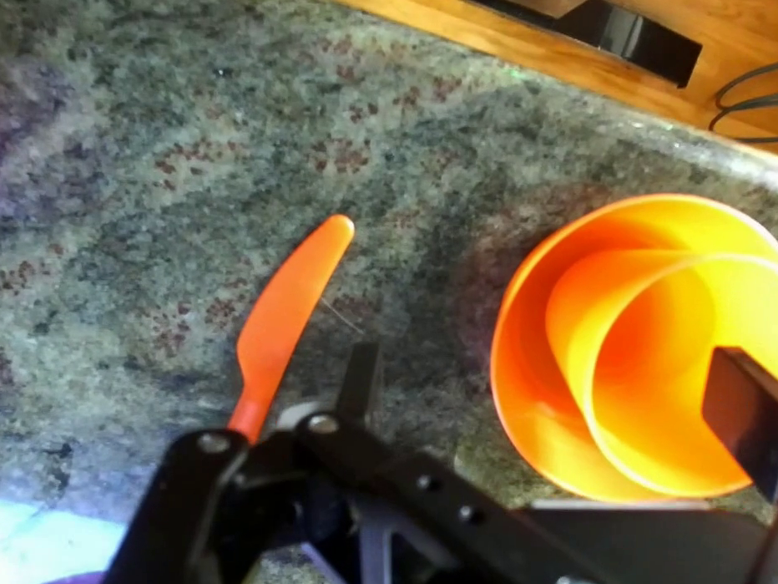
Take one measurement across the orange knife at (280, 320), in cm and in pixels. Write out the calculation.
Real size ≈ 2.2 cm
Edge pixels: (253, 307), (302, 330)
Size in pixels = sqrt((302 - 253)^2 + (330 - 307)^2) = 54 px
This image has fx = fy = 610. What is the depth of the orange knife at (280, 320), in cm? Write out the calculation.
Depth = focal length * real size / size in pixels = 610 * 2.2 / 54 = 24.9 cm
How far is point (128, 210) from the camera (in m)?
0.240
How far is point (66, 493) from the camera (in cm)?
26.6
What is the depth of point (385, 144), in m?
0.243
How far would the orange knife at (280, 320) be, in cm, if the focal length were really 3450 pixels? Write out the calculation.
Depth = focal length * real size / size in pixels = 3450 * 2.2 / 54 = 140.6 cm
